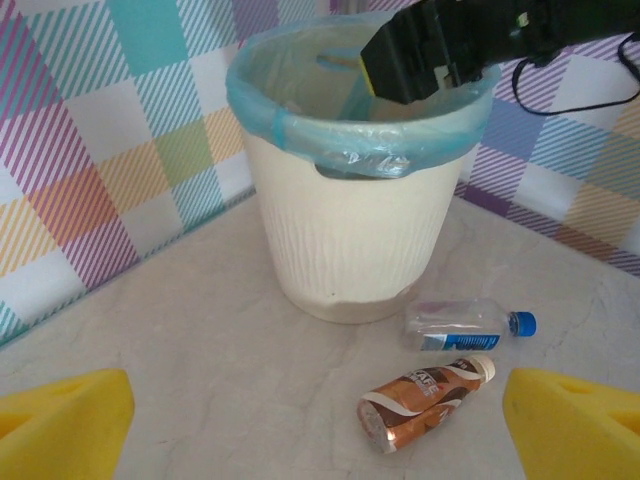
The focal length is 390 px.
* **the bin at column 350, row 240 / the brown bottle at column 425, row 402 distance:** 18 cm
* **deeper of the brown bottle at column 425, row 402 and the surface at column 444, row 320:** the surface at column 444, row 320
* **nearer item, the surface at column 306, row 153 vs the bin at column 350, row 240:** the surface at column 306, row 153
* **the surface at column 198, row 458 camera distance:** 41 cm
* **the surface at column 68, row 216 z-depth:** 52 cm
